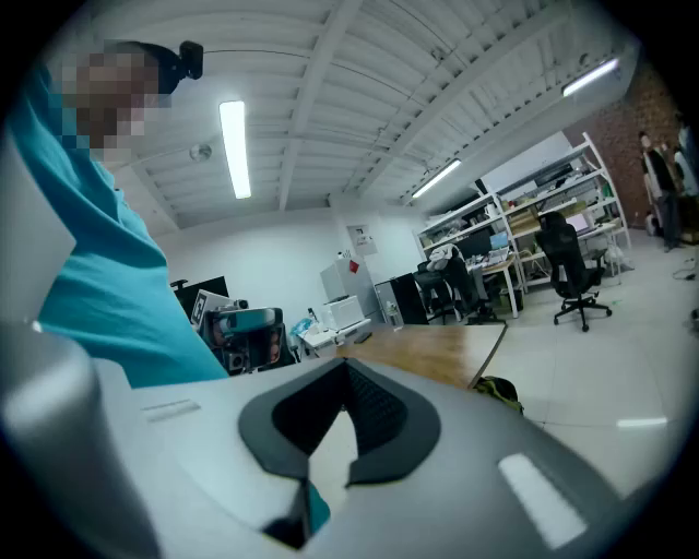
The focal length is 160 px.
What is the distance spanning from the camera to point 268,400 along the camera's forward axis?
53mm

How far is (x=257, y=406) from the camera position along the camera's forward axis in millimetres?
48

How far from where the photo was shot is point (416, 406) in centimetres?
5.2

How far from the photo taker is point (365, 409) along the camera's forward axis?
0.081 metres

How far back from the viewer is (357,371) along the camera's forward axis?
3.43 inches

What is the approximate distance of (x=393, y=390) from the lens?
65 millimetres

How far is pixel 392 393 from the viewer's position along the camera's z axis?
63 mm
